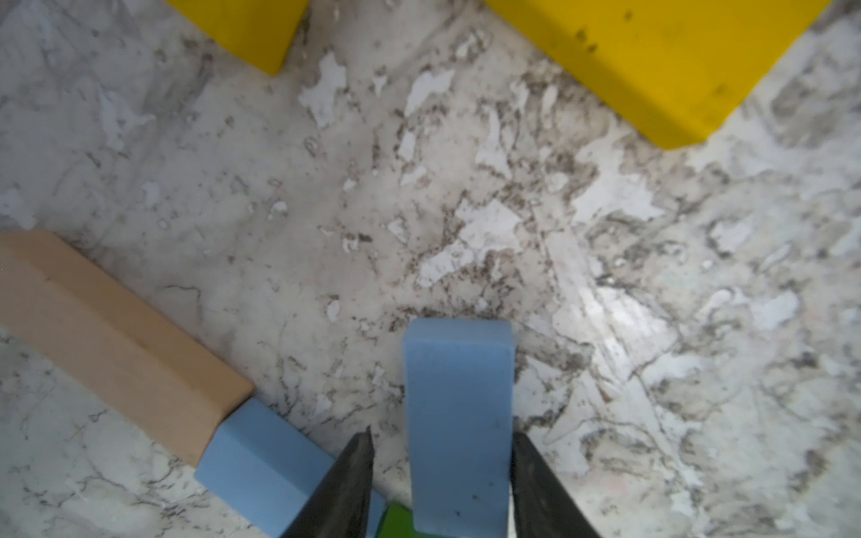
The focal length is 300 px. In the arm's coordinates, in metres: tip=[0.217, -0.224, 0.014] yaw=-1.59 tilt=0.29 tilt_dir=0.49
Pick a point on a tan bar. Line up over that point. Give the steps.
Tan bar: pixel (116, 344)
Going straight down, the gripper lands at: (434, 445)
Gap right in the image ≈ -0.104 m
Gap up in the image ≈ 0.028 m
Image right, in the arm's axes = (cos(yaw), sin(yaw)) = (cos(-1.59), sin(-1.59)) = (-0.019, -1.000)
Image up, in the arm's axes = (-sin(yaw), cos(yaw)) = (1.000, -0.019)
Move = gap right × image right + gap up × image up = -0.104 × (-0.019, -1.000) + 0.028 × (1.000, -0.019) = (0.030, 0.103) m
Goal = tip + move = (0.217, -0.224) + (0.030, 0.103) = (0.247, -0.121) m
Length of the move = √(0.030² + 0.103²) = 0.107 m
Already lined up (within 0.02 m)? 0.107 ≥ 0.02, so no
